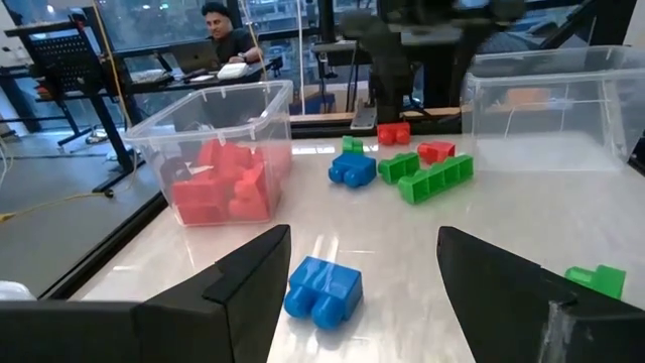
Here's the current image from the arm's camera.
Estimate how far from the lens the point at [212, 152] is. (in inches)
15.9 in

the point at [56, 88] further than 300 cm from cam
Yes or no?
No

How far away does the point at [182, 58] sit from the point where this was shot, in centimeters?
216.5 cm

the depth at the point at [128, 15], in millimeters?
3151 mm

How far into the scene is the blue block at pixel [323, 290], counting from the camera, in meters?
0.305 m

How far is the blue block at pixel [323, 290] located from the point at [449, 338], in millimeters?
119 mm

